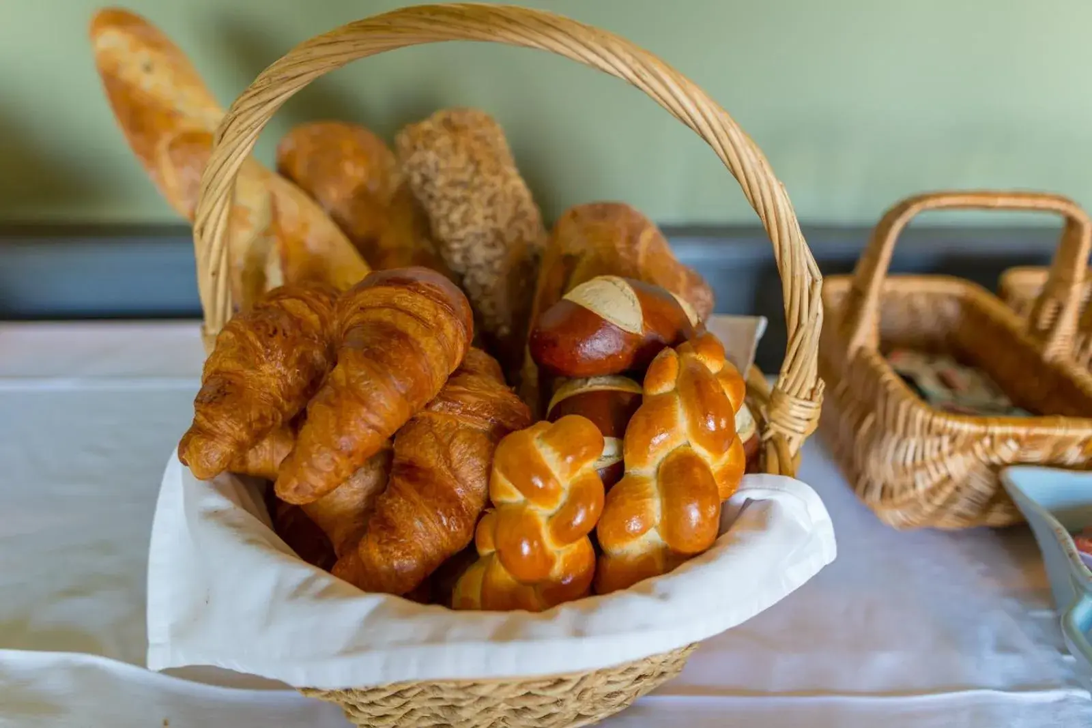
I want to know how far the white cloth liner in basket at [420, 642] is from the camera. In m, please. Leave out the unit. 0.353
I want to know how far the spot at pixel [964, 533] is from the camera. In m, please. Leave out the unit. 0.556
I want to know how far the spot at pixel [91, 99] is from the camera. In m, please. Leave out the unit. 0.688
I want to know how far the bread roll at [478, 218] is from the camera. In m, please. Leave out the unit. 0.558
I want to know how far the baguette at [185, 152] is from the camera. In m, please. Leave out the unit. 0.572
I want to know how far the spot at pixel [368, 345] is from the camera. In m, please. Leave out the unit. 0.403
